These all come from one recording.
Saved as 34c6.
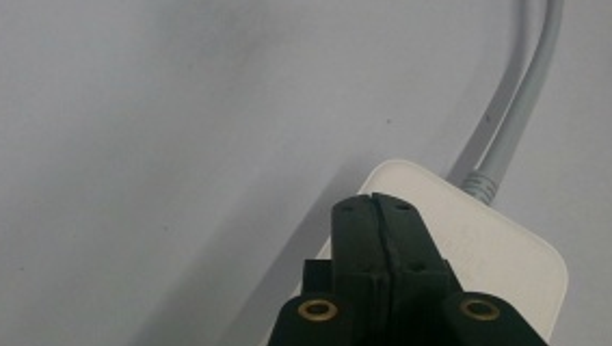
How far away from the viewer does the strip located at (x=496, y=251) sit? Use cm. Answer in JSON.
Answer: {"answer_cm": 14.1}
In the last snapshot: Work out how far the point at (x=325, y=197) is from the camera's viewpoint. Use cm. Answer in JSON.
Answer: {"answer_cm": 17.6}
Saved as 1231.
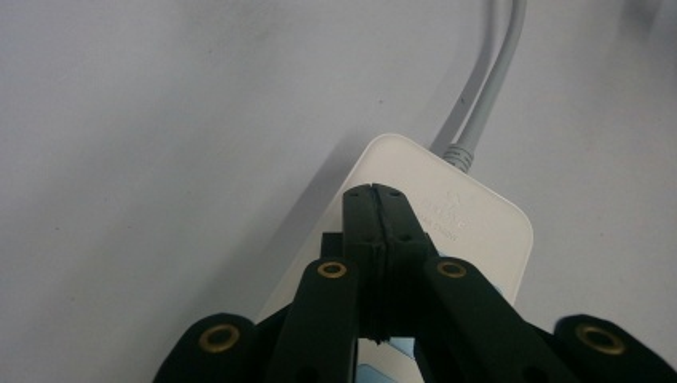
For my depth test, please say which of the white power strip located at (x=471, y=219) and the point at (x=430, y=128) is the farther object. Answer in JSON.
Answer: {"answer": "point at (x=430, y=128)"}
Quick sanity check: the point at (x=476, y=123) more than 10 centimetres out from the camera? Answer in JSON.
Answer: {"answer": true}
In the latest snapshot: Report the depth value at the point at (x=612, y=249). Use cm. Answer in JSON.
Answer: {"answer_cm": 16.6}
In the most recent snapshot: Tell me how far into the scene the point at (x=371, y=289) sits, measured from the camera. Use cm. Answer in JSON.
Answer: {"answer_cm": 7.8}
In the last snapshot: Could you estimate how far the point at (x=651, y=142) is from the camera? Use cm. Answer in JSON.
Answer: {"answer_cm": 19.4}
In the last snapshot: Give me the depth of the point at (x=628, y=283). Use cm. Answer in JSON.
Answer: {"answer_cm": 16.1}
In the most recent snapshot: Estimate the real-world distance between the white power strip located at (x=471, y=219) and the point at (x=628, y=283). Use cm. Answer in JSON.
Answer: {"answer_cm": 10.2}
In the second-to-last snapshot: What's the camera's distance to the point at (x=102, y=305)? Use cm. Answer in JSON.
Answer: {"answer_cm": 15.0}
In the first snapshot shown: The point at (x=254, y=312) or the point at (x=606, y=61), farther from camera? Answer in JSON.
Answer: {"answer": "point at (x=606, y=61)"}
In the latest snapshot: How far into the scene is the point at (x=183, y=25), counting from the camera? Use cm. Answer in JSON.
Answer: {"answer_cm": 16.1}
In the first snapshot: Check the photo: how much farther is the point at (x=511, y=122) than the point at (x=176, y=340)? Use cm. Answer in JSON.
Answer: {"answer_cm": 5.4}
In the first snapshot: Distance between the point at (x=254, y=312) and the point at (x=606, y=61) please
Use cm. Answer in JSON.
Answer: {"answer_cm": 20.5}
